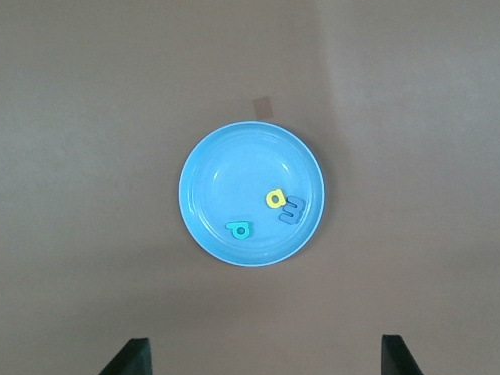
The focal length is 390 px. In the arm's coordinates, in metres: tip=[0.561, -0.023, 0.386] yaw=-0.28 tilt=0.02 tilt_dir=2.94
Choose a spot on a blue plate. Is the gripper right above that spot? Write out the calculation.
Blue plate: at (247, 159)
Where the gripper would land: (290, 216)
Gap right in the picture ≈ -0.058 m
Gap up in the picture ≈ 0.081 m
Picture right, in the arm's axes = (cos(yaw), sin(yaw)) = (cos(-0.28), sin(-0.28)) = (0.961, -0.276)
Picture up, in the arm's axes = (-sin(yaw), cos(yaw)) = (0.276, 0.961)
Move = gap right × picture right + gap up × picture up = -0.058 × (0.961, -0.276) + 0.081 × (0.276, 0.961) = (-0.033, 0.094) m
New position = tip + move = (0.561, -0.023) + (-0.033, 0.094) = (0.528, 0.071) m
Length of the move = √((-0.033)² + 0.094²) = 0.100 m
Lined up (within 0.02 m)? 0.100 ≥ 0.02, so no
